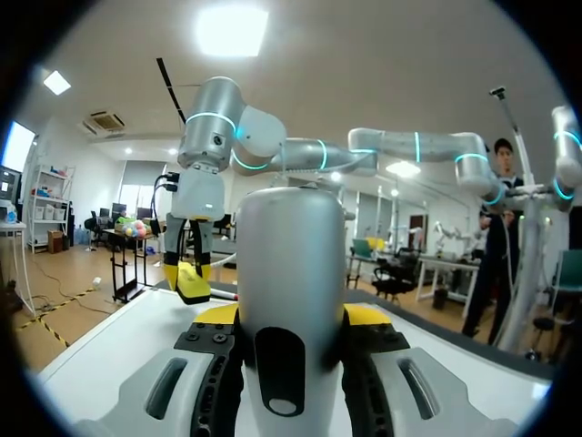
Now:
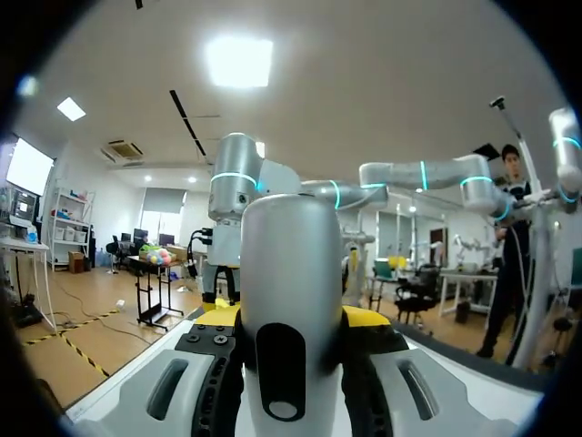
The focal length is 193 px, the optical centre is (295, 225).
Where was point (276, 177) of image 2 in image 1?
[259, 125]
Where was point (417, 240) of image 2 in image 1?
[398, 224]
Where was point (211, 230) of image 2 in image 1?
[178, 175]
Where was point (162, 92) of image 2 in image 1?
[148, 61]
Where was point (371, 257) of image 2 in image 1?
[350, 235]
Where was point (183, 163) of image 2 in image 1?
[164, 134]
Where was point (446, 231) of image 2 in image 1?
[427, 218]
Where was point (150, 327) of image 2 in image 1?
[125, 304]
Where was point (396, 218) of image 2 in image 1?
[376, 199]
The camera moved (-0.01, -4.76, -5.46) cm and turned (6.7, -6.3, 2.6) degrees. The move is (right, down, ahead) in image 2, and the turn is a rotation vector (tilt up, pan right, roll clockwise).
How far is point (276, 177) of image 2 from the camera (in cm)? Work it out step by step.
Match in image 1: (259, 125)
Lens distortion: too large to triangulate
Depth by eye ≈ 41.0 cm
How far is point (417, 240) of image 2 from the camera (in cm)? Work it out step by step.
Match in image 1: (398, 224)
Lens distortion: too large to triangulate
Depth by eye ≈ 468.7 cm
